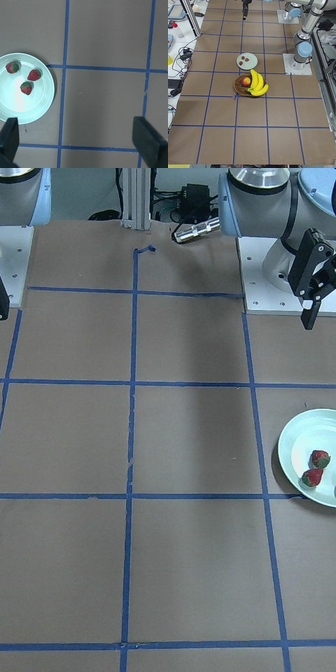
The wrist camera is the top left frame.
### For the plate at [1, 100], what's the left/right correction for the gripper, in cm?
My estimate is 19.2 cm to the left.

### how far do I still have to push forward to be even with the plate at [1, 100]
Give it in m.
That'd be 0.367 m.

